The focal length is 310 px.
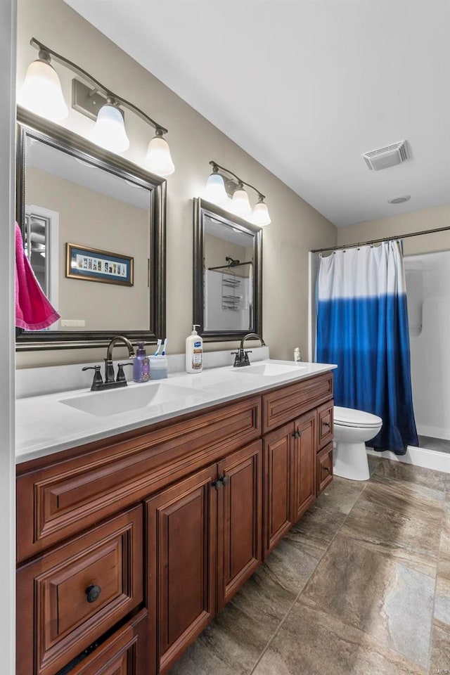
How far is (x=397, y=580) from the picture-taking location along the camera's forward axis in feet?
4.56

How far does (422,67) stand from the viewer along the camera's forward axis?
148 centimetres

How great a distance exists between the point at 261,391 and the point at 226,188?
1356mm

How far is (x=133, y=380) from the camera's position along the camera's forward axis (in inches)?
51.9

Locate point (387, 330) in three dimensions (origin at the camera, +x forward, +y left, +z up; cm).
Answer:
(265, -138, 6)

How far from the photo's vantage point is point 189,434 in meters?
0.96

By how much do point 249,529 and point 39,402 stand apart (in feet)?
3.03

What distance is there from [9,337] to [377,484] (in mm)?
2476

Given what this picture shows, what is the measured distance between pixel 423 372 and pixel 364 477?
4.53 feet

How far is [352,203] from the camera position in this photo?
2979 mm

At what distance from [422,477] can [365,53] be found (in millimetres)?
2665

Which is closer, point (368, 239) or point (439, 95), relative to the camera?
point (439, 95)

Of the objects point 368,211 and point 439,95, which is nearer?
point 439,95

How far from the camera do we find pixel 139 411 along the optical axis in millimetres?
875

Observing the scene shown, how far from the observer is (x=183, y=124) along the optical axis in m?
1.68

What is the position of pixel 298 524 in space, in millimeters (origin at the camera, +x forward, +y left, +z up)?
(1765, -417, -1058)

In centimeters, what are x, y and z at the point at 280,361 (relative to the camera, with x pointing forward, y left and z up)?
(221, -39, -17)

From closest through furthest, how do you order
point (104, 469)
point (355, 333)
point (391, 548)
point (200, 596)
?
point (104, 469) < point (200, 596) < point (391, 548) < point (355, 333)

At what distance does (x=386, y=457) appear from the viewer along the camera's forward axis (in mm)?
2674

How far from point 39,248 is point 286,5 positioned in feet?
4.38

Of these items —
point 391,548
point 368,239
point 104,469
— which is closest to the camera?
point 104,469

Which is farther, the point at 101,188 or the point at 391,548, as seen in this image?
the point at 391,548

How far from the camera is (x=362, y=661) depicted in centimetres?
104
